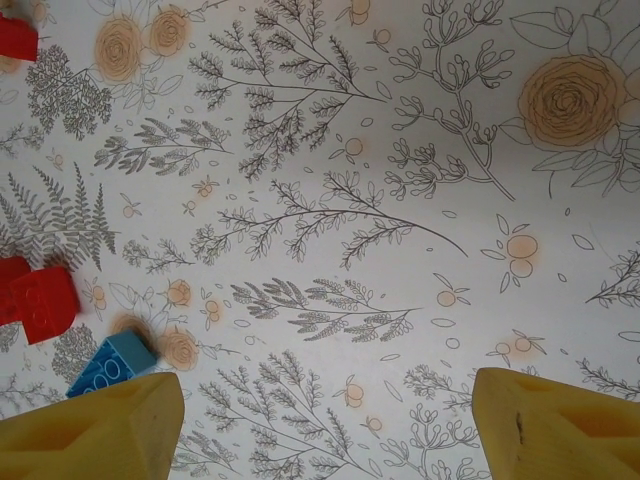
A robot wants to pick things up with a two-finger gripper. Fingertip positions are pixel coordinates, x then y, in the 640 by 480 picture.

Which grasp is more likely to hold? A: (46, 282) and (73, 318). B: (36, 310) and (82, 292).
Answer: B

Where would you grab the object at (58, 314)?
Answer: [[31, 260], [89, 341]]

